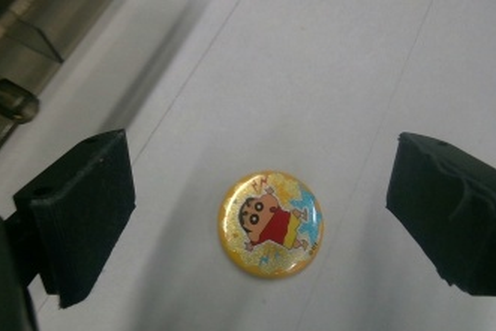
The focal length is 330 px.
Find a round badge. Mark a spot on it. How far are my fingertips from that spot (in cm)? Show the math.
Where the fingertips would meet: pixel (254, 165), depth ≈ 10.8 cm
Round badge: pixel (271, 219), depth ≈ 13.2 cm
Forward = object depth - fingertip depth = 13.2 - 10.8 = 2.4 cm
Right of the fingertips ≈ 0.8 cm
Down from the fingertips ≈ 2.1 cm
Distance = √(forward² + right² + down²) = √(2.4² + 0.8² + 2.1²) = 3.3 cm
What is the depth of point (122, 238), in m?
0.13
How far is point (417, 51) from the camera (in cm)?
16.8
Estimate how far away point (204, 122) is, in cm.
14.9
